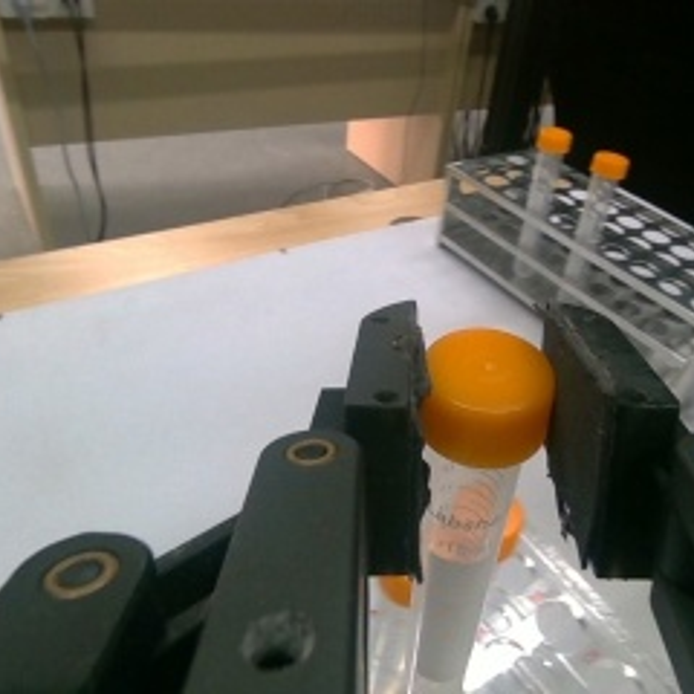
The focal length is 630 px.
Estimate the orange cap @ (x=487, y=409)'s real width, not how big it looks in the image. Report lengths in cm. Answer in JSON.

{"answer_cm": 1.8}

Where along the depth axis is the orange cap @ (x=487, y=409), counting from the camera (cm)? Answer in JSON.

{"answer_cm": 9.5}

